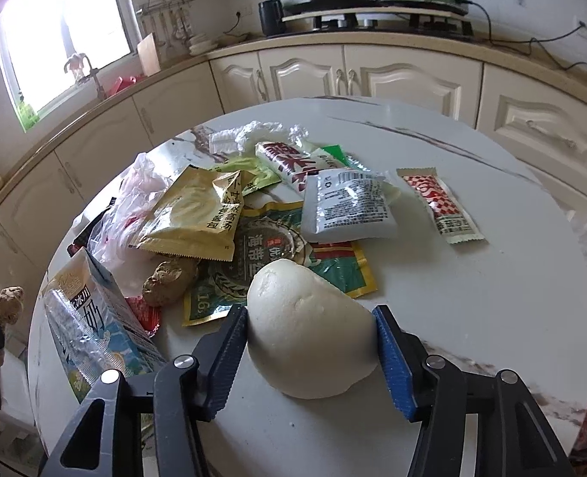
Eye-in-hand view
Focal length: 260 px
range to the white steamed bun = 9.3 centimeters.
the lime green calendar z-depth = Not found.
